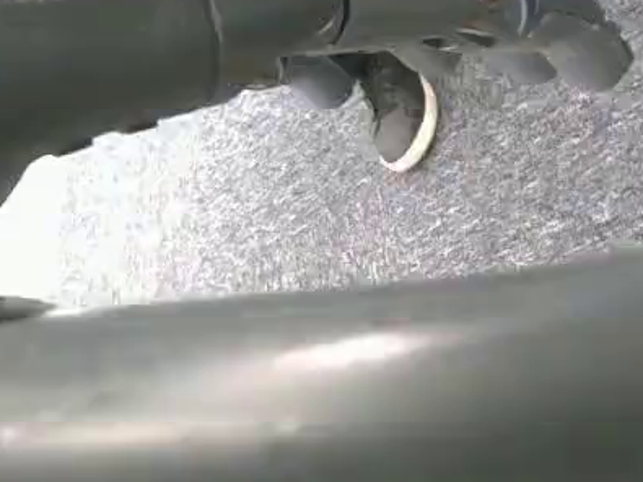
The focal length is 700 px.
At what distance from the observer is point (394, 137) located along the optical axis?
2.267ft

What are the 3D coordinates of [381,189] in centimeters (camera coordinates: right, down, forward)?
(6.1, -5.0, 68.7)

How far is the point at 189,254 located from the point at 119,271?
0.16m

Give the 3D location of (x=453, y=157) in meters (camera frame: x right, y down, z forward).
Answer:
(0.122, -0.077, 0.637)

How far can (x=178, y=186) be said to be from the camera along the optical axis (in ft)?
3.18

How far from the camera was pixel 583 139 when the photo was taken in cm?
54.4

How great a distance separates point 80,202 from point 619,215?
35.37 inches

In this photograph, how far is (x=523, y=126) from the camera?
0.59 metres

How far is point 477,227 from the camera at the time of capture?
586mm

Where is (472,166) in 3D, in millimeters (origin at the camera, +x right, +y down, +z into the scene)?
(136, -66, 616)

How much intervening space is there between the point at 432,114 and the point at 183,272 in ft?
1.25

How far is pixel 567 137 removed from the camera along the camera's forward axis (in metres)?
0.56

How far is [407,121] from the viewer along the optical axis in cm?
68.7

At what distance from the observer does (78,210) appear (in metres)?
1.16

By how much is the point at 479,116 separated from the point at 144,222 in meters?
0.54

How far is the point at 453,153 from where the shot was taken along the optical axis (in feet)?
2.09
